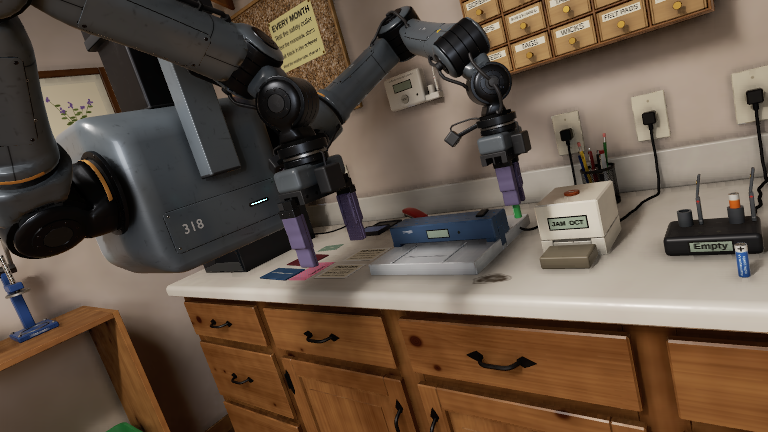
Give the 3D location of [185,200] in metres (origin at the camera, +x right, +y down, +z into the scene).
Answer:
(-0.324, -0.025, 0.716)

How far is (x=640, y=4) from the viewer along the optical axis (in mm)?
923

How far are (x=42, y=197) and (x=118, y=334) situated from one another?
128.3cm

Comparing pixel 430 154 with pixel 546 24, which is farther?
pixel 430 154

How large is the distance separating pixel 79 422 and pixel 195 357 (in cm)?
51.3

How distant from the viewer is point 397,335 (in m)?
1.04

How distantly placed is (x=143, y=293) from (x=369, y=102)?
4.507 feet

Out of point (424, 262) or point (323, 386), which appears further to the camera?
point (323, 386)

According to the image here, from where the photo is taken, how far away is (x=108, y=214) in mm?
629

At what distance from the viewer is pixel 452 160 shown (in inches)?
58.42

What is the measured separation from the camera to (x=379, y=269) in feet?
3.54

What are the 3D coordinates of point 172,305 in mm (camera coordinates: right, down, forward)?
(-1021, 432, 2120)

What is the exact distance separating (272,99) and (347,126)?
3.823 feet

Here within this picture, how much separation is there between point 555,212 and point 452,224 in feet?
0.84

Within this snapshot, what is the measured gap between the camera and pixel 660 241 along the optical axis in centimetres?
82.1

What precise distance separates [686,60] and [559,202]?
1.715 feet

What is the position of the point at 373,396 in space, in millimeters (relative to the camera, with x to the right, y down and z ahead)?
(-28, 476, 1159)

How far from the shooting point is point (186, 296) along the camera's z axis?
157.9 cm

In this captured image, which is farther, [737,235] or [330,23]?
[330,23]

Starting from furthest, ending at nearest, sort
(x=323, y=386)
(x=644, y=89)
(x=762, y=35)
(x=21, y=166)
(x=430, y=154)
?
(x=430, y=154) > (x=323, y=386) > (x=644, y=89) > (x=762, y=35) > (x=21, y=166)

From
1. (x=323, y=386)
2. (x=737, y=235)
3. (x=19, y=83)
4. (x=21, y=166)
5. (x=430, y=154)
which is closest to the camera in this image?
(x=19, y=83)

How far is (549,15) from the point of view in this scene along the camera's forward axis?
40.68 inches

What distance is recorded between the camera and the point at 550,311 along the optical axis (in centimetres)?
73.0
